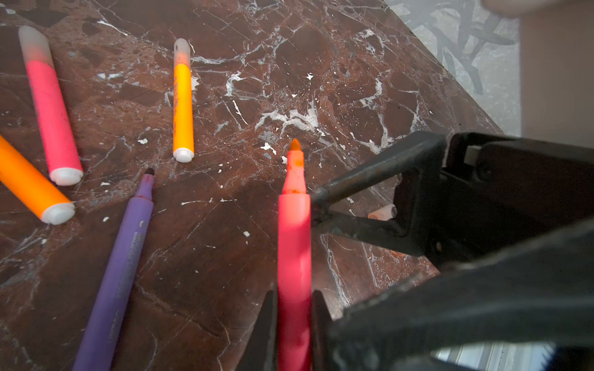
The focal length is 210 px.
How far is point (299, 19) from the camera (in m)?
0.348
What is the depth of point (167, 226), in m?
0.157
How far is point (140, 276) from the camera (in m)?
0.140
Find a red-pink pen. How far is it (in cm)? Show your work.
Location: (293, 244)
Edges: (277, 255), (311, 255)
Size in pixels = 311 - 277 = 34 px
Real size: about 1.5 cm
Distance = focal length * real size / size in pixels = 210 * 1.5 / 34 = 9.3 cm
